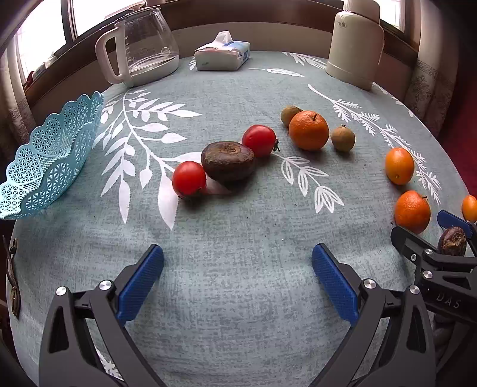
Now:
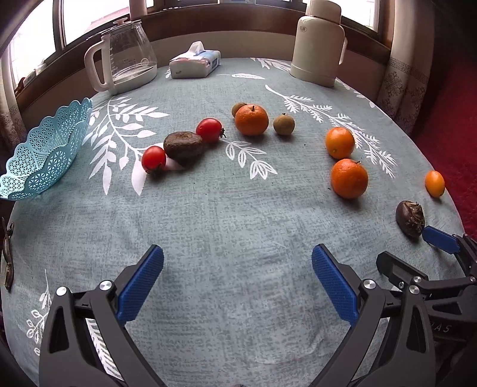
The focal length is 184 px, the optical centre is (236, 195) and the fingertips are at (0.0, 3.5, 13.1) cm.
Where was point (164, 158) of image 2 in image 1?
[203, 179]
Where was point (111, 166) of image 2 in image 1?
[129, 181]
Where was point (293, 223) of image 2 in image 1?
[363, 270]
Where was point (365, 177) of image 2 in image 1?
[429, 215]
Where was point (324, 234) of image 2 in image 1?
[391, 280]
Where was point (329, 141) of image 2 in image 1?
[391, 164]
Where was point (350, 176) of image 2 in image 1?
[418, 215]
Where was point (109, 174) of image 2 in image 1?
[126, 192]
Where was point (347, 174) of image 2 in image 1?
[415, 212]
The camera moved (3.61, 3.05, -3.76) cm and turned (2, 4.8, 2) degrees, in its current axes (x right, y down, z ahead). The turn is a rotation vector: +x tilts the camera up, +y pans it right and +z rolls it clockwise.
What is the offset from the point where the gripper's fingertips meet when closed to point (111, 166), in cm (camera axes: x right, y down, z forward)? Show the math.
In image 1: (129, 181)
Lens distortion: too large to triangulate
Estimated depth ≈ 17.9 cm
Right of the camera ≈ -14.9 cm
Down from the camera ≈ -3.4 cm
Offset = (right, down, depth) - fingertips = (-14.9, -3.4, 17.9) - (0.0, 3.5, 13.1) = (-14.9, -6.9, 4.8) cm
Would closing now pinch that exact spot? no
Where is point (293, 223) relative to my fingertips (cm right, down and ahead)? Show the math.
In image 1: (363, 270)
Lens distortion: too large to triangulate
Estimated depth ≈ 13.9 cm
Right of the camera = (x - centre x) · depth / focal length = (293 - 236) · 13.9 / 184 = 4.3 cm
Down from the camera = (y - centre y) · depth / focal length = (223 - 195) · 13.9 / 184 = 2.1 cm
Offset = (right, down, depth) - fingertips = (4.3, 2.1, 13.9) - (0.0, 3.5, 13.1) = (4.3, -1.4, 0.8) cm
Would closing now pinch that exact spot? maybe
